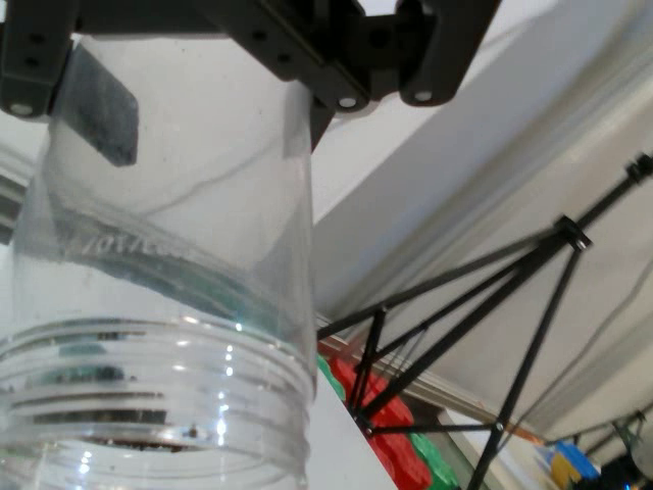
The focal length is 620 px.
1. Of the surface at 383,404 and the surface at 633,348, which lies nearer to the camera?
surface at 383,404
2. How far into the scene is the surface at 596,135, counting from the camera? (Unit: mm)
1178
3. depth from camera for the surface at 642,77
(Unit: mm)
1132
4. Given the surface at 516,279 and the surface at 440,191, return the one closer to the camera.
surface at 516,279
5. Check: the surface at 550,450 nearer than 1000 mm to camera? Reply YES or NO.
NO.
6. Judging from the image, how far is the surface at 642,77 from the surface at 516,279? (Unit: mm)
482
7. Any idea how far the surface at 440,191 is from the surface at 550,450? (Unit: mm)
1564
